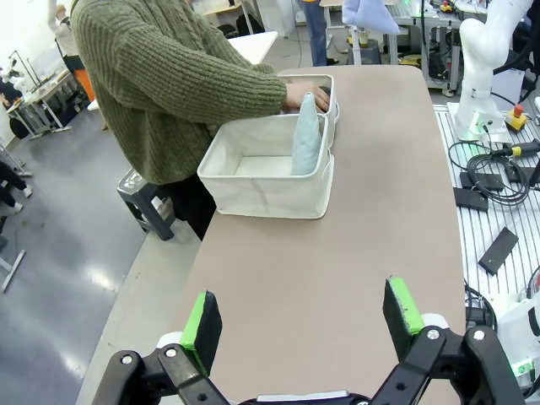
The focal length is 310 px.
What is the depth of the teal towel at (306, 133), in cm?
71.9
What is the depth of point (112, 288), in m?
1.809
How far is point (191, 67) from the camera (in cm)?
55.5
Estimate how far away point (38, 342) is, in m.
1.631
